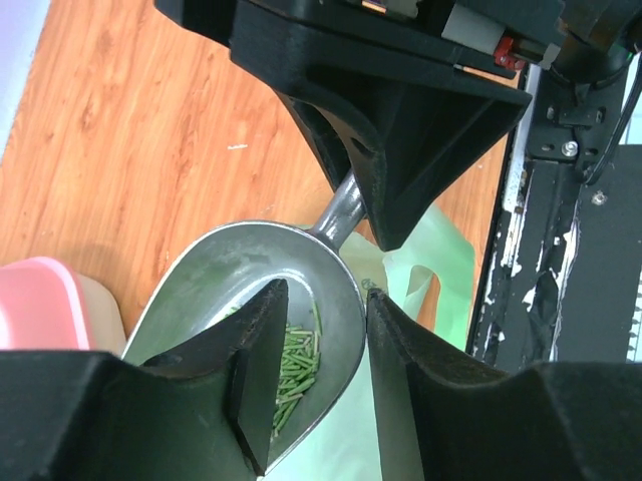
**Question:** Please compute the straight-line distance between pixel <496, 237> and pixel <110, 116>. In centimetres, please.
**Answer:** That's roughly 52.0 cm.

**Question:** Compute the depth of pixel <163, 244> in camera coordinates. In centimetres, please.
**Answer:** It's roughly 48.0 cm from the lens.

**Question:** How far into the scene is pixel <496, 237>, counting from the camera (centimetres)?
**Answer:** Roughly 36.6 cm.

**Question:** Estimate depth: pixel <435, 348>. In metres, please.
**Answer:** 0.087 m.

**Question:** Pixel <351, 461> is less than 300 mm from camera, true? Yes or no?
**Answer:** yes

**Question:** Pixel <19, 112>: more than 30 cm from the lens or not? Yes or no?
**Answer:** yes

